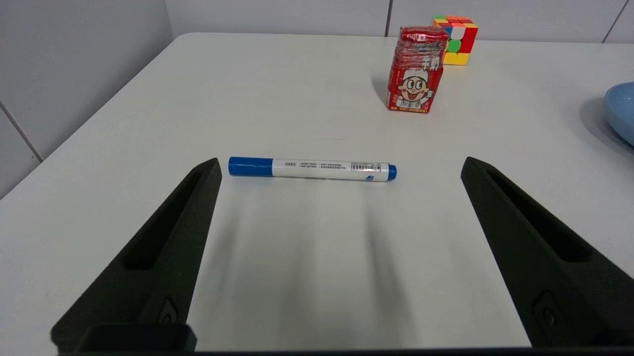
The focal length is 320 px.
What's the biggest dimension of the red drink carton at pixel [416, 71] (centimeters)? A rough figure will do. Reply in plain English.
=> 9 centimeters end to end.
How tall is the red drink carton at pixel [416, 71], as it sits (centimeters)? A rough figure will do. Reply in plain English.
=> It's 9 centimeters tall.
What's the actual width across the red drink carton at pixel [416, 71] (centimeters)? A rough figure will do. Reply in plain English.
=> 5 centimeters or so.
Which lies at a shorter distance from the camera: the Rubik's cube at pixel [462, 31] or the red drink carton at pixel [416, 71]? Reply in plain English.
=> The red drink carton.
